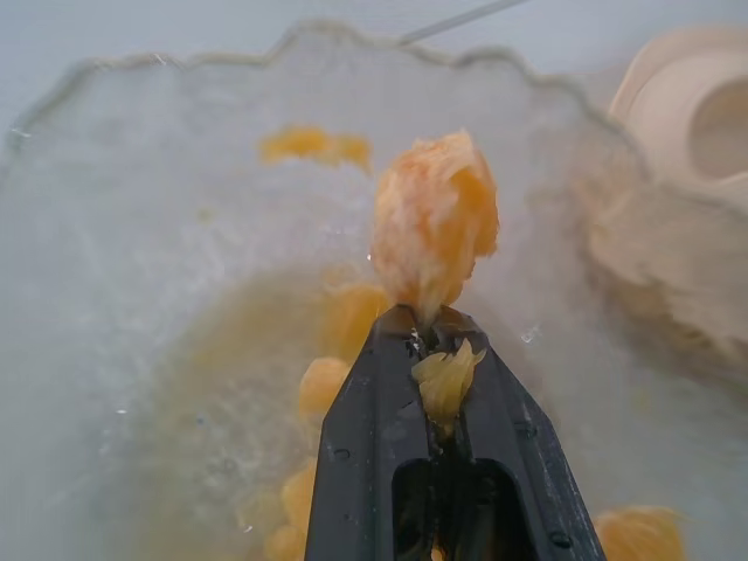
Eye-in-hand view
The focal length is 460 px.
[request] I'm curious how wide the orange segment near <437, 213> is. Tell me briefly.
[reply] About 3.3 cm across.
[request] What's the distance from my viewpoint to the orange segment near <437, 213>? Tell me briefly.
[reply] That's 8.7 cm.
